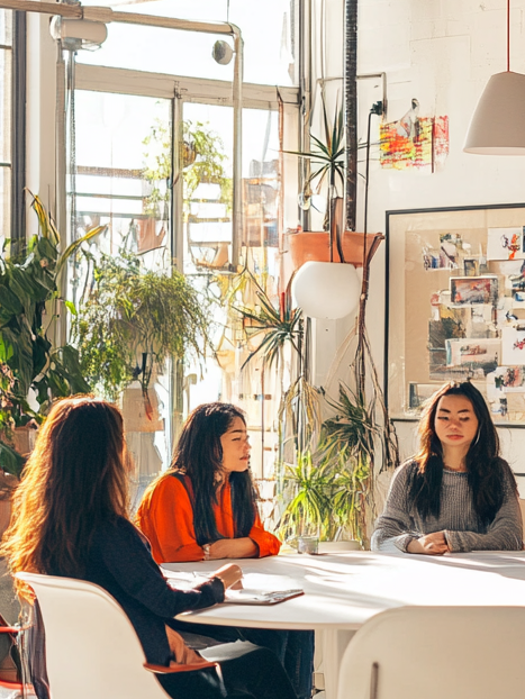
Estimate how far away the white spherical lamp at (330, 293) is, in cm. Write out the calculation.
Opposite edges: (291, 289), (360, 289)
True span ≈ 32.7 cm
Span in the image = 360 − 291 = 69 px
Focal length ≈ 1550 px
Distance = focal length × true span / span in the image = 1550 × 32.7 / 69 = 734.6 cm
